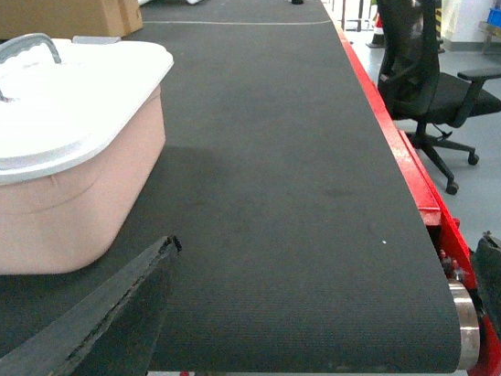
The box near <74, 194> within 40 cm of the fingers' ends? Yes
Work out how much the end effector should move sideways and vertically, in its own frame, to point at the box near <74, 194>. Left by 19.8 cm / down by 11.2 cm
